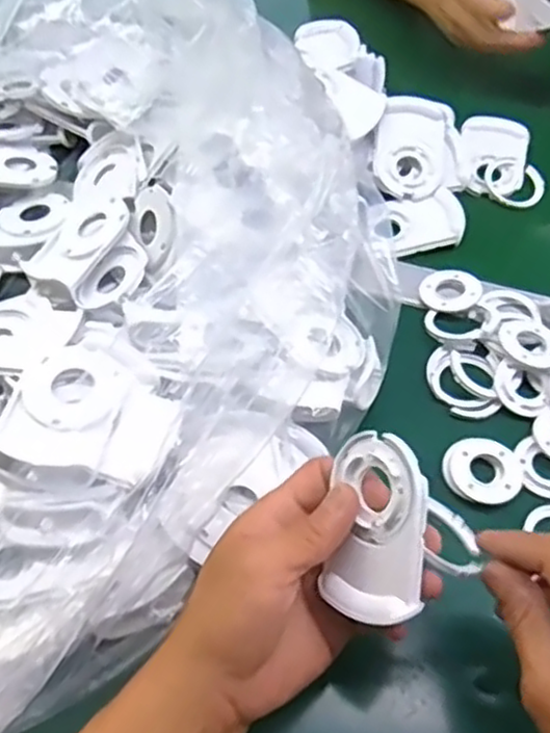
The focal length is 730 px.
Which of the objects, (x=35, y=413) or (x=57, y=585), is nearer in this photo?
(x=57, y=585)

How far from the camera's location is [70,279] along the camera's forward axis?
50.3 cm

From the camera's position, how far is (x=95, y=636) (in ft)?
1.237

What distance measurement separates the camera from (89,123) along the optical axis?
0.606 m

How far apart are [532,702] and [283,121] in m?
0.366

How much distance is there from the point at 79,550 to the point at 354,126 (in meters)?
0.393

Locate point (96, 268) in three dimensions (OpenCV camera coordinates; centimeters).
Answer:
(-11.9, -6.5, 50.1)

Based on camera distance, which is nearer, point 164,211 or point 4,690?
point 4,690

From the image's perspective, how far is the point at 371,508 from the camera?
0.335 m

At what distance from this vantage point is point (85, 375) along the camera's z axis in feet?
1.389

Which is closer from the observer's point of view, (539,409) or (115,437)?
(115,437)

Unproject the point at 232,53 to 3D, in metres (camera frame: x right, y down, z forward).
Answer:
(-0.028, -0.214, 0.515)

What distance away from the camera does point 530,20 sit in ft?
2.035

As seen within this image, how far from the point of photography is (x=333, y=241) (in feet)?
1.477

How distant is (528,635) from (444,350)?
0.763 feet

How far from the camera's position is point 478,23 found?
64.1 cm

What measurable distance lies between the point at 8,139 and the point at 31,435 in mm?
323

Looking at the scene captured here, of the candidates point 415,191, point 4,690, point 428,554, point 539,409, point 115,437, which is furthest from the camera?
point 415,191

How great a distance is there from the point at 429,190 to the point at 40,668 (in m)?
0.439

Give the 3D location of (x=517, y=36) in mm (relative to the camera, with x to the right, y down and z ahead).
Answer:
(210, -285, 632)

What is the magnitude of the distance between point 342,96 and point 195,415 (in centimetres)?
32.1

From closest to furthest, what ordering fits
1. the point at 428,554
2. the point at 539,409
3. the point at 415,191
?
the point at 428,554 → the point at 539,409 → the point at 415,191

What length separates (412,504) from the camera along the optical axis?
0.315 metres
